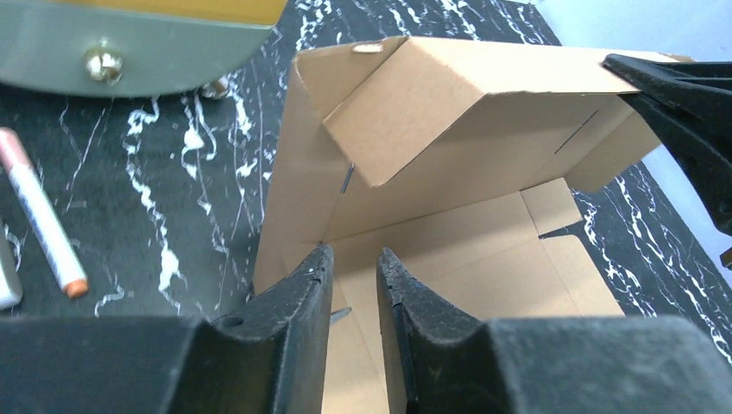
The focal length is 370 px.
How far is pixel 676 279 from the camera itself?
50.3 centimetres

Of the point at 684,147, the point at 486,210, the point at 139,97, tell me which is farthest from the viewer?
the point at 486,210

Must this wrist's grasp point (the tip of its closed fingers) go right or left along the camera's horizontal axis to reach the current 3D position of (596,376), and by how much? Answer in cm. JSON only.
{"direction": "right", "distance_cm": 2.2}

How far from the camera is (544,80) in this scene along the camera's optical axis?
0.176 meters

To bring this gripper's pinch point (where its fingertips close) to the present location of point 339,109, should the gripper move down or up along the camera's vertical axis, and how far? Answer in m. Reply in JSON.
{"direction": "up", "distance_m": 0.066}

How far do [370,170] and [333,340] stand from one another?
0.165 meters

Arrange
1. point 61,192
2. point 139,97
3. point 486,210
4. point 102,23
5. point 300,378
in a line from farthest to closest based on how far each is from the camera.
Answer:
point 486,210, point 139,97, point 61,192, point 102,23, point 300,378

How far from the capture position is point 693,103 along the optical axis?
0.184 m

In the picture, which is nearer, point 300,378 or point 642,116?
point 300,378

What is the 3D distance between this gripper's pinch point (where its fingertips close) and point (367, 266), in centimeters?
17.1

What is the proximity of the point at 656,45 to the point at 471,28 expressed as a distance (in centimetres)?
31.6

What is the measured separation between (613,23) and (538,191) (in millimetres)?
440

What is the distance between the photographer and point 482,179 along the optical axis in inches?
14.22

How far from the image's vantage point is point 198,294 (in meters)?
0.255

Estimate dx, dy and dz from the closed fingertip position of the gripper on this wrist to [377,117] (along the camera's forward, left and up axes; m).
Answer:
(0.017, -0.011, 0.059)

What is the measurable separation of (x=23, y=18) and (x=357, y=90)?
19.3 cm

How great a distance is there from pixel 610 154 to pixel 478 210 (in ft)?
0.524

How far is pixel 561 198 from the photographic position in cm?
46.0

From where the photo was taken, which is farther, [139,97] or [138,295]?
[139,97]

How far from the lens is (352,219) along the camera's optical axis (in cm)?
29.6

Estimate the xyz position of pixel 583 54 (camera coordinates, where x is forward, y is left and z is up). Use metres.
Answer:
(0.229, -0.139, 0.097)

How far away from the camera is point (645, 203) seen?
560 mm

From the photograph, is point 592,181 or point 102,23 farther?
point 592,181

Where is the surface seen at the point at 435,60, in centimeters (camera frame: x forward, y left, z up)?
(15.8, -3.2, 6.4)

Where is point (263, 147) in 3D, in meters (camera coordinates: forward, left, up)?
(0.329, 0.084, 0.055)

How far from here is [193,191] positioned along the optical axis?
28.6cm

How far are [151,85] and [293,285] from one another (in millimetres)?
244
